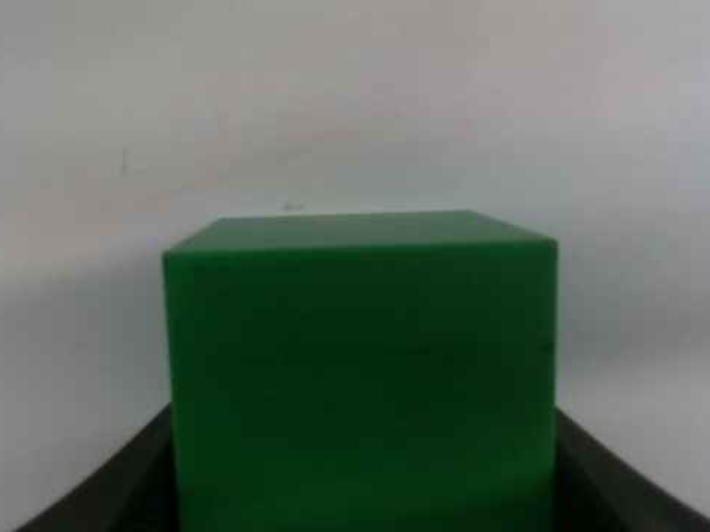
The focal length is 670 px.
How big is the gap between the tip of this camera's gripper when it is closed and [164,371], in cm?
4.4

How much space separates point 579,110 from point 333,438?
8.5 cm

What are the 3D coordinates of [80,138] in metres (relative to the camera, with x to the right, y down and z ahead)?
(-0.053, -0.025, 0.127)

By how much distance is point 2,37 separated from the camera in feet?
0.405

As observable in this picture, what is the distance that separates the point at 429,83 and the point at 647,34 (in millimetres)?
44

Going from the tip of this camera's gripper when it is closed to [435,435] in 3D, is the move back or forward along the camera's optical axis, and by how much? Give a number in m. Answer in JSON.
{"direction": "back", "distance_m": 0.028}

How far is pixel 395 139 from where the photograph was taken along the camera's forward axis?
0.133 m

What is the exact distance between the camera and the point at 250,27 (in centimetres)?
12.8

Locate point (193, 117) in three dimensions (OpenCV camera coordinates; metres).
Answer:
(-0.031, -0.029, 0.128)

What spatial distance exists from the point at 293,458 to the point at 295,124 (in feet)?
0.221

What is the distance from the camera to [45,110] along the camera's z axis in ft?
0.412

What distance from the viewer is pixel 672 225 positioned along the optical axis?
139 mm

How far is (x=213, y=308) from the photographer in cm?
8.6

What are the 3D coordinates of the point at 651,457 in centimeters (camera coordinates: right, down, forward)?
(6.2, 4.0, 14.4)

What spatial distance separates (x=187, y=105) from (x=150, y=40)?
0.014 metres

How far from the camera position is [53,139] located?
0.414 ft

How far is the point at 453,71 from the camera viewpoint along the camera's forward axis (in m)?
0.132

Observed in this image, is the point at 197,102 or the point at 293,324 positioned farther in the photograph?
the point at 197,102

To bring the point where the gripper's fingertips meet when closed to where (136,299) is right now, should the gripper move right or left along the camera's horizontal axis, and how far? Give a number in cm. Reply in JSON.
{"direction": "left", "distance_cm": 4.5}

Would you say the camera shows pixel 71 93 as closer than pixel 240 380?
No

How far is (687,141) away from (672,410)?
5.6cm

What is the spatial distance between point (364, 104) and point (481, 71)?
2.4 cm

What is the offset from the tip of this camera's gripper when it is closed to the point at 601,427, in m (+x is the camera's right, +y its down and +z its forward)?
(0.049, 0.001, 0.023)

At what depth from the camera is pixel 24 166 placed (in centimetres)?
12.6

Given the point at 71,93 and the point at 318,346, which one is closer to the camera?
the point at 318,346
